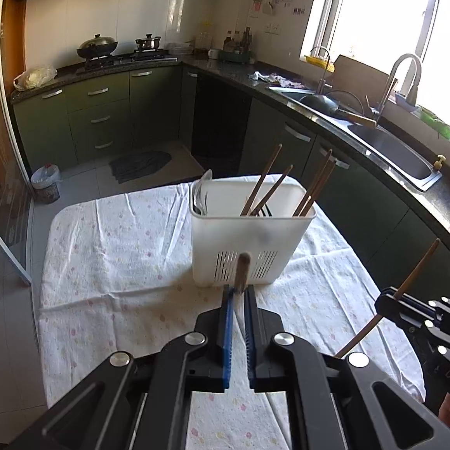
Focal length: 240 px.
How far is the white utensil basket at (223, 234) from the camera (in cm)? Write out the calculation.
True size ≈ 13.4 cm
Edges: (191, 234), (306, 228)
Size in the image = √((306 − 191)² + (234 − 228)²) = 115 px
Depth = focal length × true size / size in the image = 240 × 13.4 / 115 = 28.0 cm
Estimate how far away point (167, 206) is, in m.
0.47
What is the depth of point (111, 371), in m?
0.06
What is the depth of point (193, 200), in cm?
25.7
